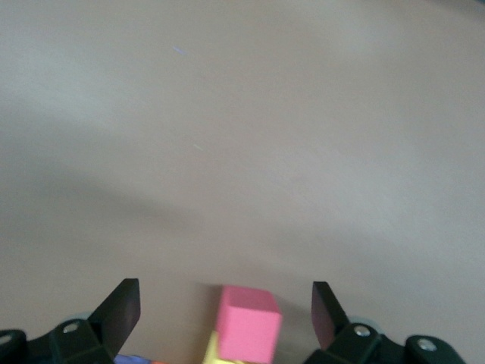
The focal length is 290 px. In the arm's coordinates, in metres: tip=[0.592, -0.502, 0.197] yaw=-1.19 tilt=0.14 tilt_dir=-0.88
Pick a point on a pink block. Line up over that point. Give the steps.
Pink block: at (250, 315)
Spot straight below the gripper: (215, 228)
Gap right in the picture ≈ 0.032 m
Gap up in the picture ≈ -0.084 m
Picture right, in the arm's axes = (cos(yaw), sin(yaw)) = (cos(-1.19), sin(-1.19)) = (0.372, -0.928)
Picture up, in the arm's axes = (-sin(yaw), cos(yaw)) = (0.928, 0.372)
Move = gap right * picture right + gap up * picture up = 0.032 * (0.372, -0.928) + (-0.084) * (0.928, 0.372) = (-0.066, -0.061) m
Goal = tip + move = (0.592, -0.502) + (-0.066, -0.061) = (0.526, -0.563) m
Distance to move = sqrt((-0.066)^2 + (-0.061)^2) = 0.090 m
Lined up before the move (within 0.02 m)? 0.090 >= 0.02, so no
